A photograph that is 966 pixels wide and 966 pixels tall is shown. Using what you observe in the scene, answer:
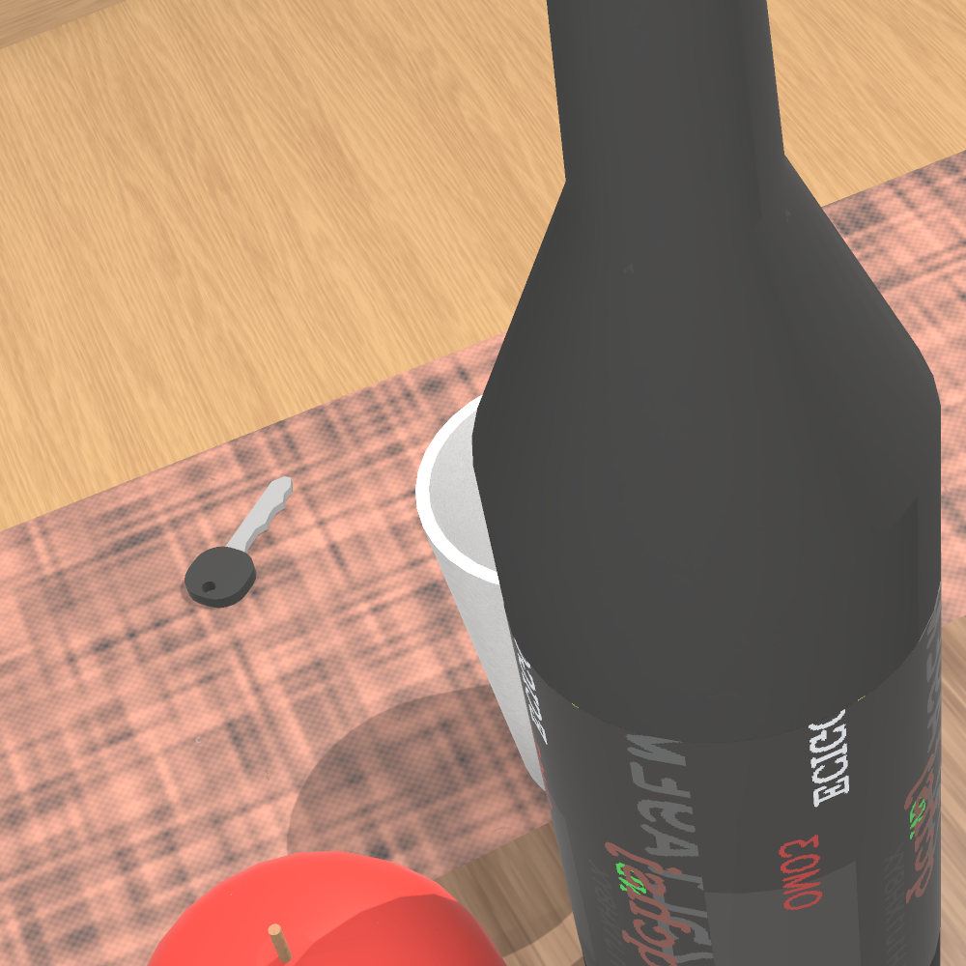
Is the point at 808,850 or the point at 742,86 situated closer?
the point at 742,86

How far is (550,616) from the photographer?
0.35m

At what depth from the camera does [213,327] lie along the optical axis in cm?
173.1

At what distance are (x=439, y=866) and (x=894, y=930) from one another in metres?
0.14

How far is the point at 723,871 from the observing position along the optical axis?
385mm

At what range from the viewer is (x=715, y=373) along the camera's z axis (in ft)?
1.04

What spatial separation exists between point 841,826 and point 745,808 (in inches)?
0.84

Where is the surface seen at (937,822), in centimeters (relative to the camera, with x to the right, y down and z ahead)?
(8.7, 6.5, 41.9)

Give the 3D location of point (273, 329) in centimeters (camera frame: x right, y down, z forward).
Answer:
(-16.4, -12.0, 171.9)

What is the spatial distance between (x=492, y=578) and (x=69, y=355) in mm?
1321

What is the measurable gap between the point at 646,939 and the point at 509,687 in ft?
0.33

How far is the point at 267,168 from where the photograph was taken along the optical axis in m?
1.86

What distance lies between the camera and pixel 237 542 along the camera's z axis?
1.993 feet

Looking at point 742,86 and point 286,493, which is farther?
point 286,493

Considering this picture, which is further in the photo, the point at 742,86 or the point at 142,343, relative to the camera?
the point at 142,343

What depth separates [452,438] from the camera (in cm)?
49.4

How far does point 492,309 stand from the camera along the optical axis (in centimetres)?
169.7

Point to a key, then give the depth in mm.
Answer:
(234, 558), 603 mm
